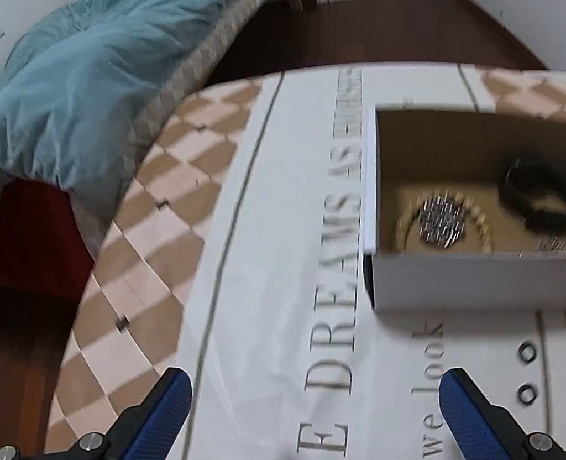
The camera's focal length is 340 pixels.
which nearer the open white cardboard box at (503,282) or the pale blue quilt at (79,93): the open white cardboard box
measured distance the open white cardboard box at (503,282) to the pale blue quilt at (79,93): 18 inches
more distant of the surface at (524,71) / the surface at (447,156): the surface at (524,71)
